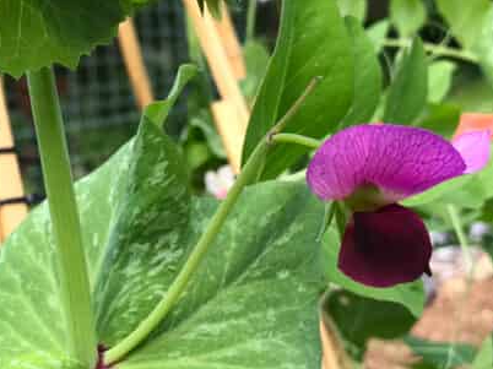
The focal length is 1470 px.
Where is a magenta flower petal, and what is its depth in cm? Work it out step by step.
Position in the image: (382, 163)
Endpoints: (307, 169), (461, 157)
Size in pixels = sqrt((461 - 307)^2 + (169 - 157)^2) = 154 px
Real size ≈ 2.9 cm
Depth = focal length * real size / size in pixels = 1470 * 2.9 / 154 = 27.7 cm
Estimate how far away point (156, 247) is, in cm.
33.5
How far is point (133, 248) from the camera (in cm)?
33.5
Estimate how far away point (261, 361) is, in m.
0.302
